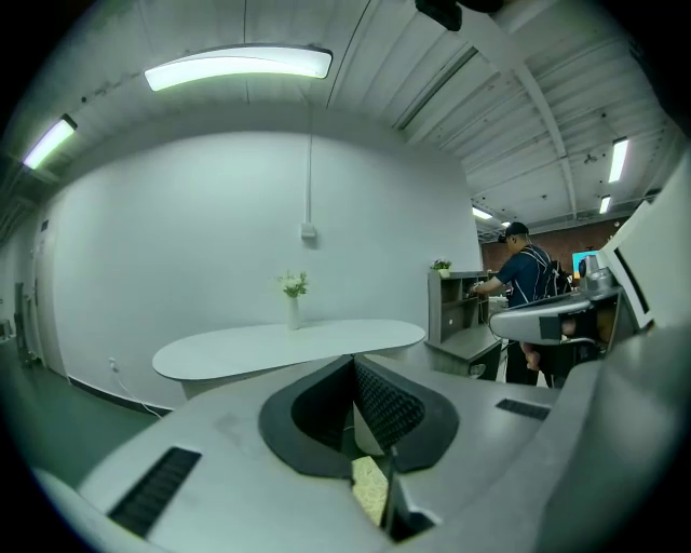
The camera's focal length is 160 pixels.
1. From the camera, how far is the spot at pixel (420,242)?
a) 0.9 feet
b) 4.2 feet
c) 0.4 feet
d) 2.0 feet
b)
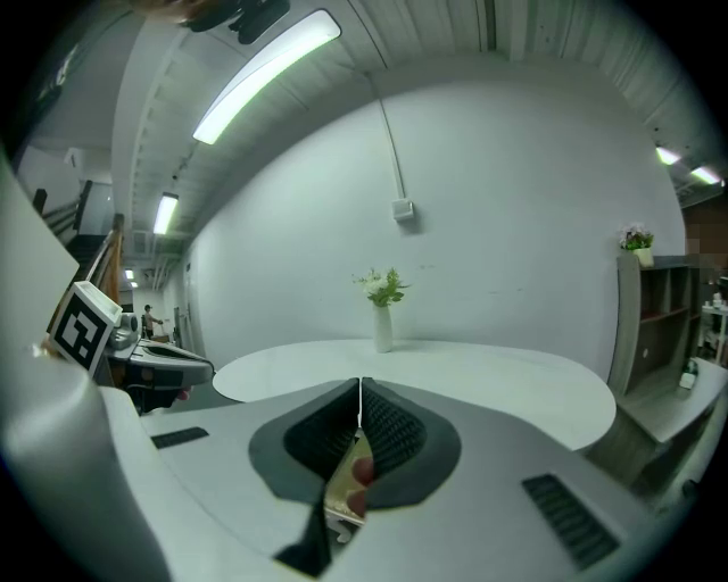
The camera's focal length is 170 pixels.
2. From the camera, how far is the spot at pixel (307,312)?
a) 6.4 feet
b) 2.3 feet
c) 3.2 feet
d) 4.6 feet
c)
